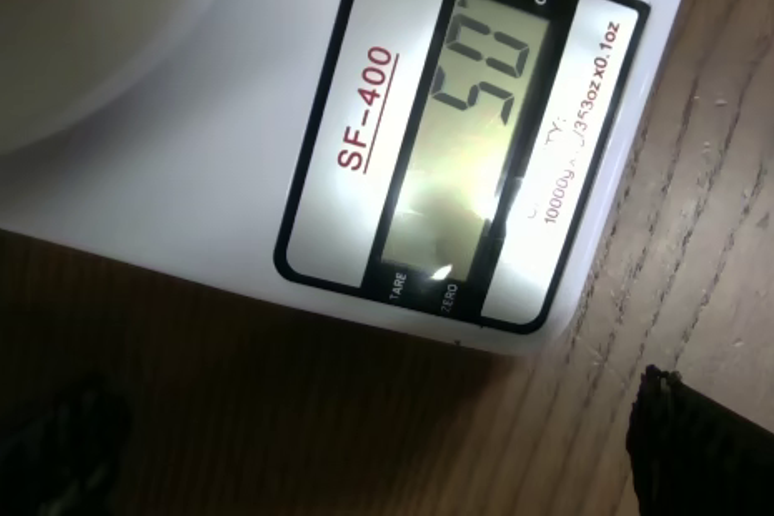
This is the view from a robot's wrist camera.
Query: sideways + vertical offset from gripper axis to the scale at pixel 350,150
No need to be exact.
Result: Shift 0.01 metres left and 0.04 metres up.
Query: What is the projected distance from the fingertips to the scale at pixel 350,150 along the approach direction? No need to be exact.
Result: Something like 0.02 metres.
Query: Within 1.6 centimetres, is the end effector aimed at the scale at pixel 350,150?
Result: no
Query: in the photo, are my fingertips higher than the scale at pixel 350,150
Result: No.
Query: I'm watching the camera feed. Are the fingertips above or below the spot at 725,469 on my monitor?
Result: In the image, the fingertips are above the spot at 725,469.
